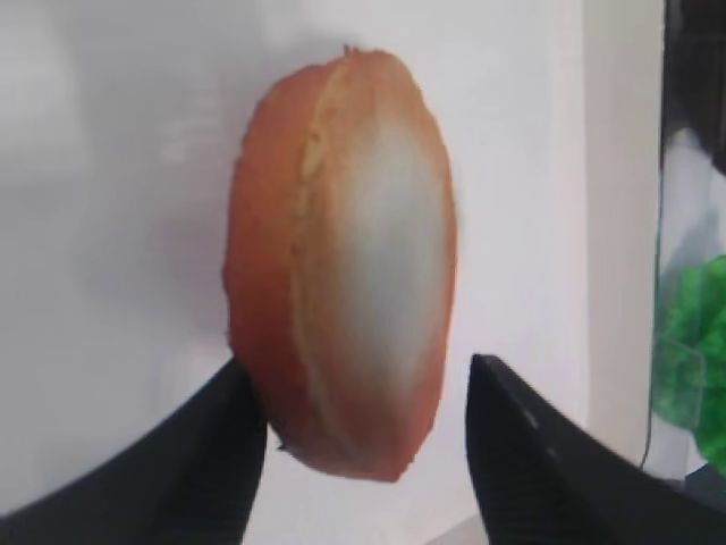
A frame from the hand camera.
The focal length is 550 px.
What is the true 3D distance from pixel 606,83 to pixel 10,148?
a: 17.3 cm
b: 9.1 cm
a
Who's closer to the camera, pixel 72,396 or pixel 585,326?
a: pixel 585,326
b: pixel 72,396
b
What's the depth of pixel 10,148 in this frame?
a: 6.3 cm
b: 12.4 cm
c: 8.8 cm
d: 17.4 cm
b
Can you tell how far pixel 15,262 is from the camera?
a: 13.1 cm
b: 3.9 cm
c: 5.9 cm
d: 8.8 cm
a
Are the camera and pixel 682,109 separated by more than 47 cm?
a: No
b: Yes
a
